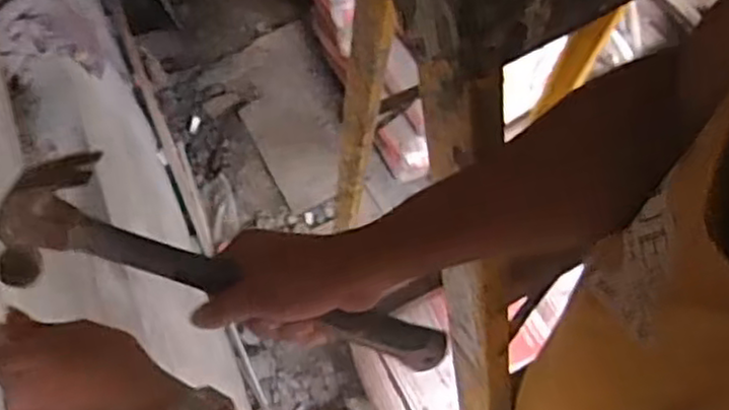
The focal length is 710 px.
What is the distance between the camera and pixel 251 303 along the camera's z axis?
0.48 m

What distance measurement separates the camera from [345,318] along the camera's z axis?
513 mm

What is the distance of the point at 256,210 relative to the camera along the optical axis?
2.65m

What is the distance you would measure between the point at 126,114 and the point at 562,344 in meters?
2.48

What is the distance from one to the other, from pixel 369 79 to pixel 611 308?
34.4 centimetres

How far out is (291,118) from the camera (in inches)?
112.52

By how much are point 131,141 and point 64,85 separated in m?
0.42

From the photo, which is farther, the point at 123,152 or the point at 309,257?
the point at 123,152

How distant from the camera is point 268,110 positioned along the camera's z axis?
2889 millimetres

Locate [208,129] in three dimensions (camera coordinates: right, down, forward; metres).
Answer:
(-0.628, -0.303, 2.893)

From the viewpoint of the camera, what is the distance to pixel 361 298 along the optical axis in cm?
49.4

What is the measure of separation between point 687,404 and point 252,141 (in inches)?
103.18

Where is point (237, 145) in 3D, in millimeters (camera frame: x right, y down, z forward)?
(-500, -233, 2833)

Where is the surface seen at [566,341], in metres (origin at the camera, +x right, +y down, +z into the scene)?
(0.137, 0.093, 0.480)

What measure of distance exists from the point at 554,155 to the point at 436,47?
10.6 centimetres

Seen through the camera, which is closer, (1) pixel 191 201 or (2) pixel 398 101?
(2) pixel 398 101

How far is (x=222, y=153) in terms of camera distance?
9.279 feet

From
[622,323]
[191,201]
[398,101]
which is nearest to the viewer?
[622,323]

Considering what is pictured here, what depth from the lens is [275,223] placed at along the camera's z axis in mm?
2610

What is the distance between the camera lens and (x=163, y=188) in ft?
8.84

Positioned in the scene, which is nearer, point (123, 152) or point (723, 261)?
point (723, 261)

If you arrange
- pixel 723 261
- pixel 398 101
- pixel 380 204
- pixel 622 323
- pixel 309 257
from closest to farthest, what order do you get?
pixel 723 261, pixel 622 323, pixel 309 257, pixel 398 101, pixel 380 204

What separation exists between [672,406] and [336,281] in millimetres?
237
